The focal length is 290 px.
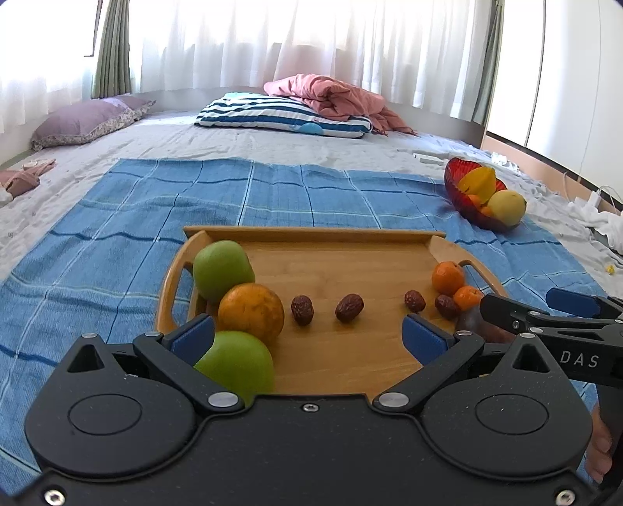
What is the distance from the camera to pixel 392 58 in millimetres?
1388

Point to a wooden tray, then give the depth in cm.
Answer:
[335,268], 33.8 cm

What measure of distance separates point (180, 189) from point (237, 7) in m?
1.36

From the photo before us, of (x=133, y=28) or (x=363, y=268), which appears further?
(x=133, y=28)

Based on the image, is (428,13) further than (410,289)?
Yes

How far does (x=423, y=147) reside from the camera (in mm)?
1152

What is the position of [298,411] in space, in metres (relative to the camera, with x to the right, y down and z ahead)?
(-0.003, 0.037, 0.057)

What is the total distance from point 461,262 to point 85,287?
461 millimetres

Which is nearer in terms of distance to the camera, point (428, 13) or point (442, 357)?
point (442, 357)

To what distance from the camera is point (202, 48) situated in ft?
4.06

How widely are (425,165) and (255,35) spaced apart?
3.785 ft

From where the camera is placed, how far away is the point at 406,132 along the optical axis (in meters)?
1.43

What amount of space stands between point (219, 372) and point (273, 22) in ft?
5.47

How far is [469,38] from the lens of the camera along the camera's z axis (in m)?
1.30

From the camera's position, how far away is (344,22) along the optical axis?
1.27 metres

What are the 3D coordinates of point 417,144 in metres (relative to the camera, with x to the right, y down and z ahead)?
(0.478, -0.452, 1.185)

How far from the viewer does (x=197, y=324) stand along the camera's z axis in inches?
4.74

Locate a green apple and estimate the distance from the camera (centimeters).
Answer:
(223, 268), 24.0 centimeters

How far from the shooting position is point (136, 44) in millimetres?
1112
